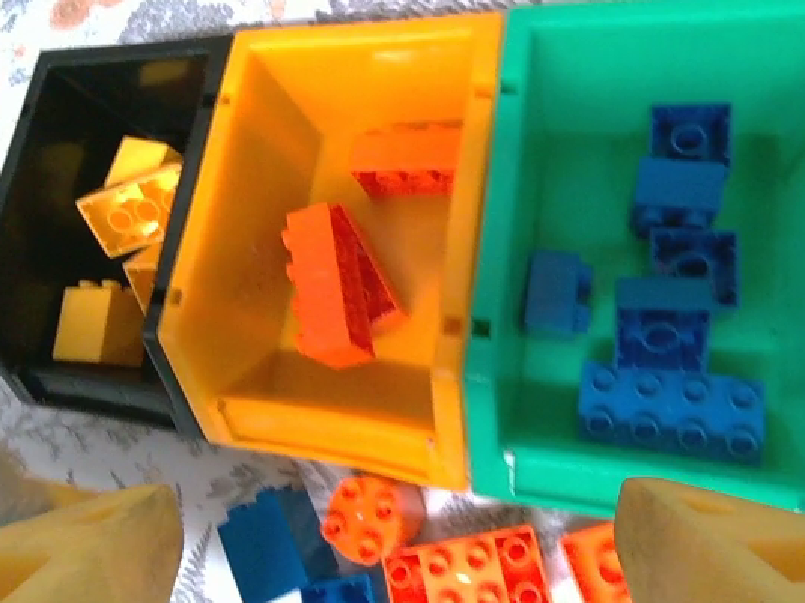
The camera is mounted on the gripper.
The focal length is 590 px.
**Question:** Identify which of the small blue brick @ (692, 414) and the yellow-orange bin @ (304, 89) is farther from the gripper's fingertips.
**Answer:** yellow-orange bin

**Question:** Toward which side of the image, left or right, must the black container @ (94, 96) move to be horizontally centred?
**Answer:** right

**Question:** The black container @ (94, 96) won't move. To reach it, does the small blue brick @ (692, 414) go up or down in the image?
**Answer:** up

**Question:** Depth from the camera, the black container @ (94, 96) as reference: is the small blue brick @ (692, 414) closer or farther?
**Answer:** closer

